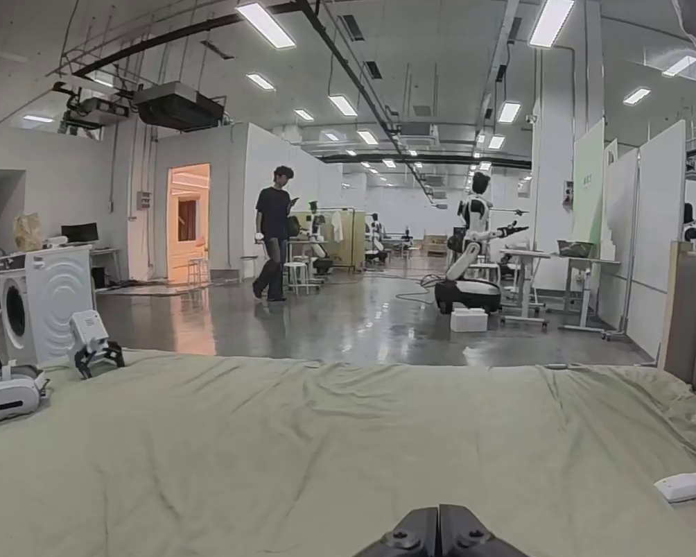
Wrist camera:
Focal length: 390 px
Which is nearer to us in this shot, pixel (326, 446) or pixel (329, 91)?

Pixel (326, 446), it seems.

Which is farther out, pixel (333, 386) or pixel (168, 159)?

Pixel (168, 159) is the more distant one.

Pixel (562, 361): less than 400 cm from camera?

yes

